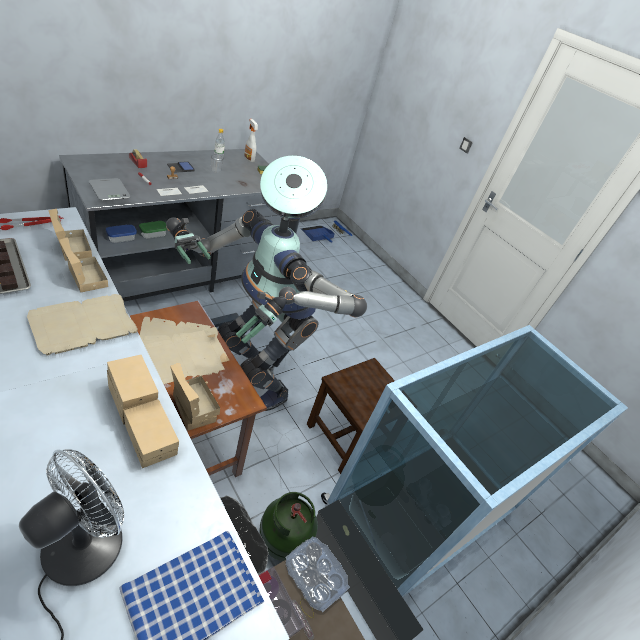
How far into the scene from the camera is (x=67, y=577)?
1.246 m

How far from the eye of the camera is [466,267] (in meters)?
3.546

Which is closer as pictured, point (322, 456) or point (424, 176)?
point (322, 456)

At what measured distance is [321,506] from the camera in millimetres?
2380

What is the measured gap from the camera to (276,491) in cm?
238.3

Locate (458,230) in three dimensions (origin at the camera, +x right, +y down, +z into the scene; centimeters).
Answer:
(105.3, -68.0, 350.0)

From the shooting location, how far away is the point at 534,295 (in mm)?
3137

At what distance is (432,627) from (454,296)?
7.647 ft

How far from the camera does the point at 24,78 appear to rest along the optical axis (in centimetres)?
253.9

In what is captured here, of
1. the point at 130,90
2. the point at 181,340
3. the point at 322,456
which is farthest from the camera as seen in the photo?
the point at 130,90

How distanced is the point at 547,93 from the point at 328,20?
1600 millimetres

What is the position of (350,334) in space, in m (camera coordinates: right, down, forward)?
(0.226, 0.107, 3.407)

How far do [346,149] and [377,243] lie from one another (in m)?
0.891

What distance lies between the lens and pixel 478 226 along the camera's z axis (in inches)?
132.61

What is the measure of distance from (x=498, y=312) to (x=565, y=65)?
1.601 metres

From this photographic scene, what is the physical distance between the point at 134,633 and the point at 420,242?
3310 millimetres

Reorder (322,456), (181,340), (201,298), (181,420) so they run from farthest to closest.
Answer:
1. (201,298)
2. (322,456)
3. (181,340)
4. (181,420)

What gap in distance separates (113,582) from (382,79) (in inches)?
151.27

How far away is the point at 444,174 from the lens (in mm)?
3503

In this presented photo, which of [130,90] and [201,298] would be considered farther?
[201,298]

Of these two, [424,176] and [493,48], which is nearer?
[493,48]

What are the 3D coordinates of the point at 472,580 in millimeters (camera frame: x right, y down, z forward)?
(755, 1290, 2280)

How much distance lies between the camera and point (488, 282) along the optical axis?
11.201 ft
